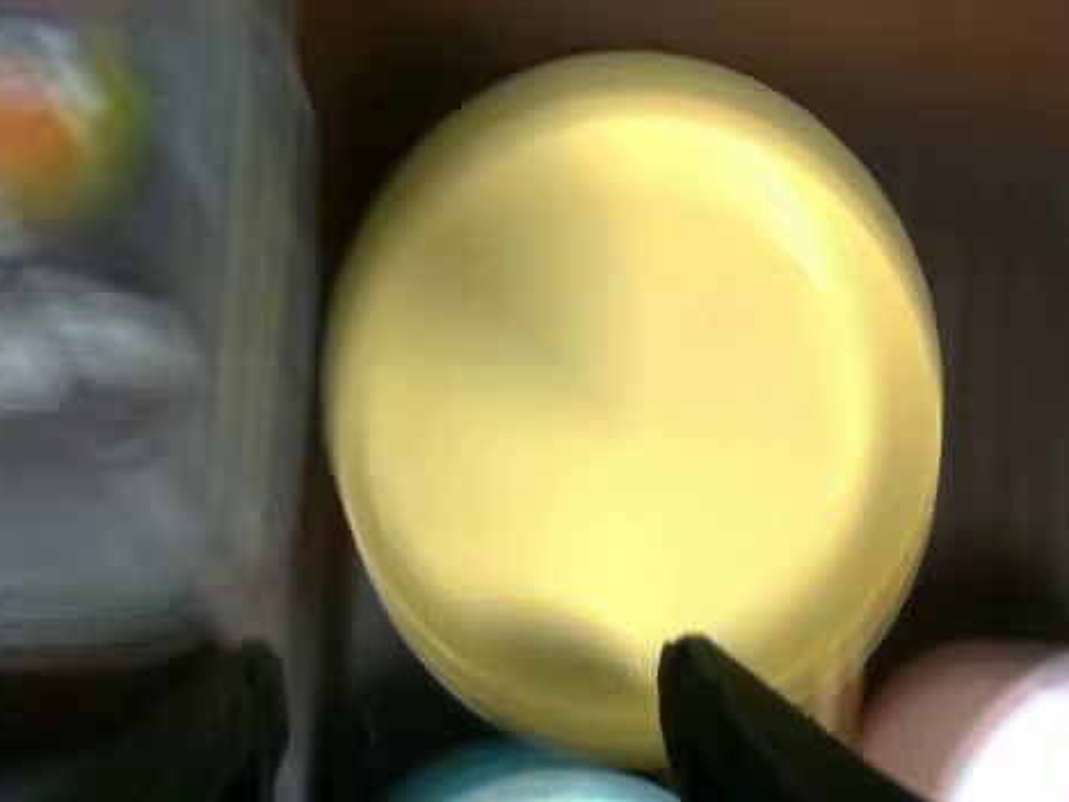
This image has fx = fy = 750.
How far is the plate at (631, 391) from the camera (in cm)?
22.3
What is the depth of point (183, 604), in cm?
19.8
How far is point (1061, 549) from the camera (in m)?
0.26
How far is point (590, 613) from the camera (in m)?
0.22
